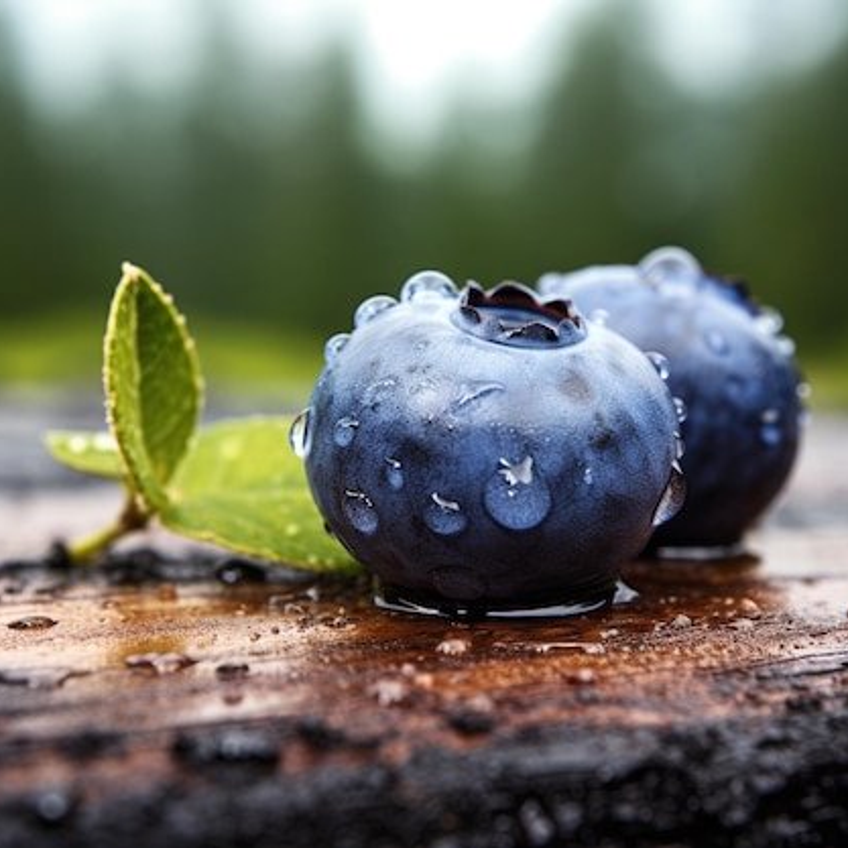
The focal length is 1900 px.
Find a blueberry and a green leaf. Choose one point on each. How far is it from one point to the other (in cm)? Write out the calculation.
Blueberry: pixel (489, 448), depth ≈ 7.5 cm
Green leaf: pixel (149, 383), depth ≈ 8.5 cm
Gap in the image plane ≈ 1.5 cm
Depth gap = 8.5 - 7.5 = 1.0 cm
Distance = sqrt(gap in the image plane^2 + depth gap^2) = sqrt(1.5^2 + 1.0^2) = 1.8 cm
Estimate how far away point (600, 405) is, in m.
0.08
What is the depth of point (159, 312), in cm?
8.4
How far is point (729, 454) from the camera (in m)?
0.09
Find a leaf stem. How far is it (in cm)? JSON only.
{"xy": [112, 531], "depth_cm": 8.9}
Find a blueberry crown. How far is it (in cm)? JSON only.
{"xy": [517, 318], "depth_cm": 7.9}
